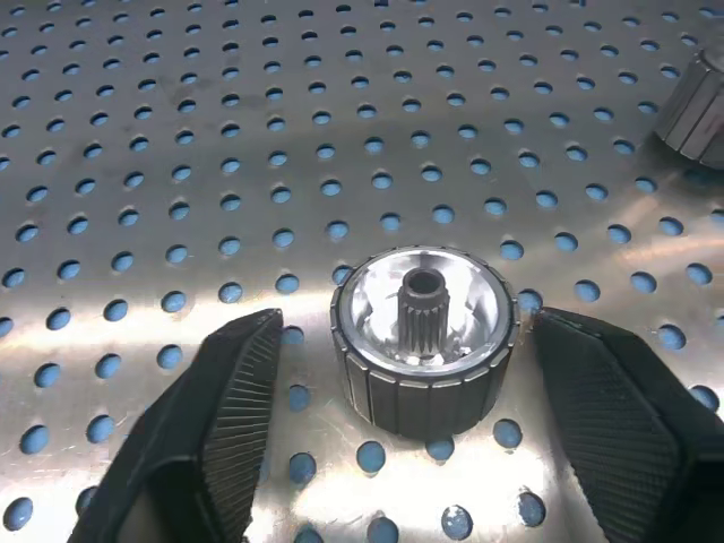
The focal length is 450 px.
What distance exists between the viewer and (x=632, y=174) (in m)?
0.140

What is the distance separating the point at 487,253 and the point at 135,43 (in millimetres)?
179

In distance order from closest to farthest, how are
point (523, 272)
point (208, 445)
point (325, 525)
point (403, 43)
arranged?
point (208, 445), point (325, 525), point (523, 272), point (403, 43)

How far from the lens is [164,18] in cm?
20.4

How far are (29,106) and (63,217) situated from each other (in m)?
0.071

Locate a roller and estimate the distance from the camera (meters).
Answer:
(425,339), 0.088 meters

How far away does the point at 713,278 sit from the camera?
118 millimetres

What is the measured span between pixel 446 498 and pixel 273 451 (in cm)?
3.9

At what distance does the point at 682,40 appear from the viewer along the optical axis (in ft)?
0.594

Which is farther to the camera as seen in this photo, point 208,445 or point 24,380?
point 24,380

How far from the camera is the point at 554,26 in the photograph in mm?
184

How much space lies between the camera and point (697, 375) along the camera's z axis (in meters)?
0.105

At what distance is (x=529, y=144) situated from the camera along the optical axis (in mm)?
147

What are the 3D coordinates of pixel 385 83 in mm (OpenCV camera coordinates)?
(11, -71, 167)

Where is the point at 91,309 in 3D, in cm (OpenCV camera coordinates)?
(-7.3, 1.0, 12.1)

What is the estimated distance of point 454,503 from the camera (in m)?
0.093

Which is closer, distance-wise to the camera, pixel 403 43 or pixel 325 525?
pixel 325 525

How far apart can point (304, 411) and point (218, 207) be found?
0.227ft
